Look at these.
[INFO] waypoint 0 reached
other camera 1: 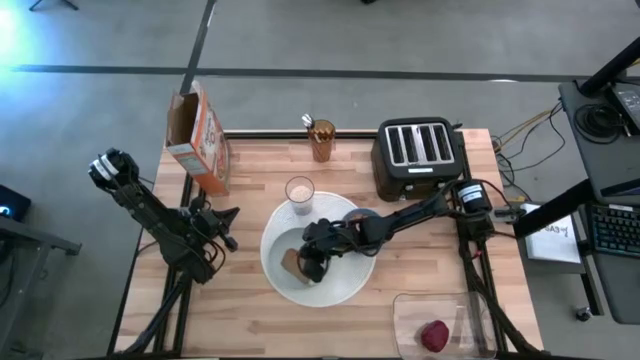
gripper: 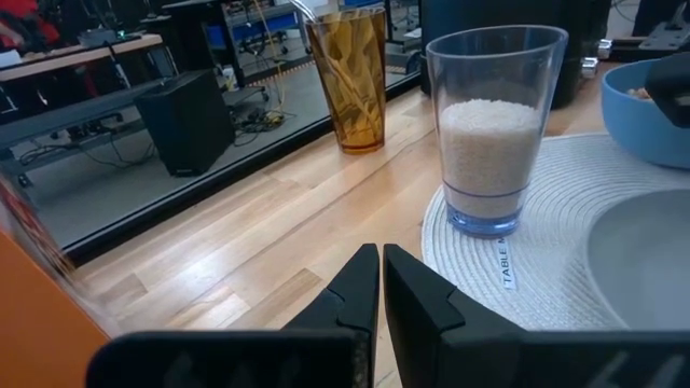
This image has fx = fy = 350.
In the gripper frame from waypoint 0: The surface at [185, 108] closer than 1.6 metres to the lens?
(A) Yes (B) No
B
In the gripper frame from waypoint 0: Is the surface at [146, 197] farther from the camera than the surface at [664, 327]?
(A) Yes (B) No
A
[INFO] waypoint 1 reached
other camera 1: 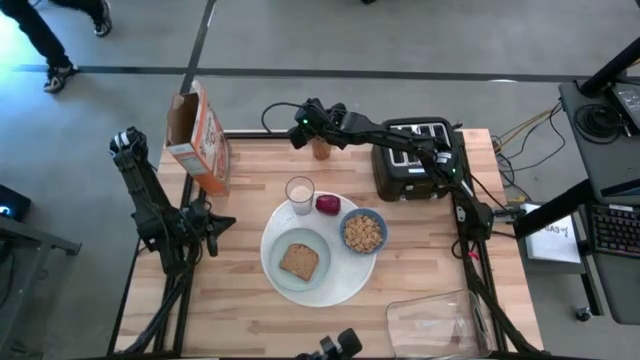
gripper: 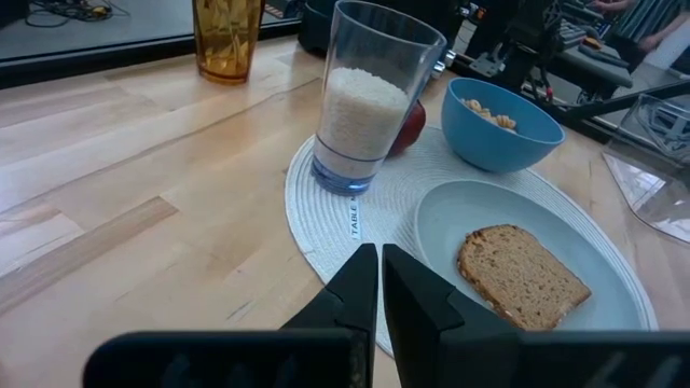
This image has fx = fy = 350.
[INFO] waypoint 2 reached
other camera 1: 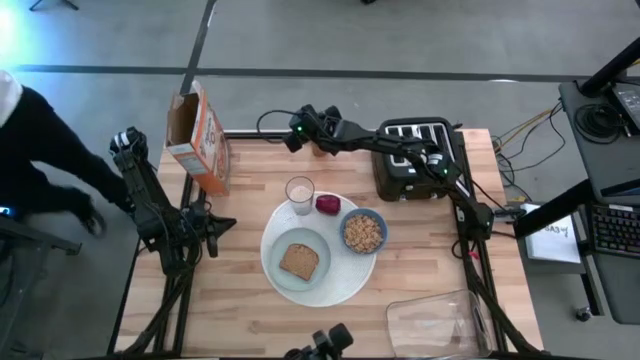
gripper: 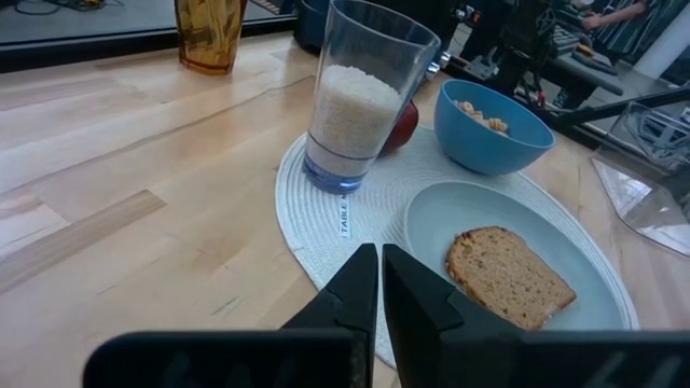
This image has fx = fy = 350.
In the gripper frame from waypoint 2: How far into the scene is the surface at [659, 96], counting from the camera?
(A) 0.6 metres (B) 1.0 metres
A
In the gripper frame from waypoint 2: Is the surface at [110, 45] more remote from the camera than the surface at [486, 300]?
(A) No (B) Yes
B
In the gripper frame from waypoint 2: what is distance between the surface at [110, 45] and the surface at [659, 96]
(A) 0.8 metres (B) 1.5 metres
A
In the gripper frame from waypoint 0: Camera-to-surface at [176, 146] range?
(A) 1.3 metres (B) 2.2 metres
B
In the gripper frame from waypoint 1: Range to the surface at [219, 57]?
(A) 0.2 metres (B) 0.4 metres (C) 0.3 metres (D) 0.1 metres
B
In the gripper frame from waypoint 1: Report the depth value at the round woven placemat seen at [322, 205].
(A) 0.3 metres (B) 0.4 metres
A
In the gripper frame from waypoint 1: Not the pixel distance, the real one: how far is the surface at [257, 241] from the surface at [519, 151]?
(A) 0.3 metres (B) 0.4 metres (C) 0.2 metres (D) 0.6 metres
A
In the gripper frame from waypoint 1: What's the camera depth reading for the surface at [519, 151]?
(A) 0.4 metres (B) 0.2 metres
A
